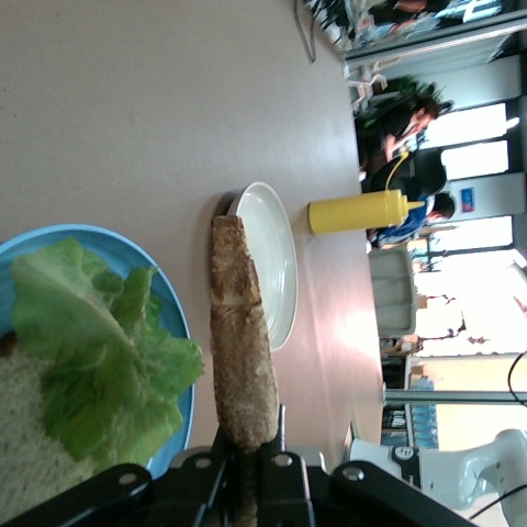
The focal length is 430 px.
Question: Planning a pinch grasp on the bread slice @ (245,376): how wide is it in cm?
Answer: Around 1.8 cm

Question: If you measured straight from the crinkled green lettuce leaf @ (115,379) to the bread slice @ (245,376) with a ruler, what would you get in cm?
Answer: Around 11.3 cm

Question: So how long's the bread slice @ (245,376) in cm?
Answer: Around 8.4 cm

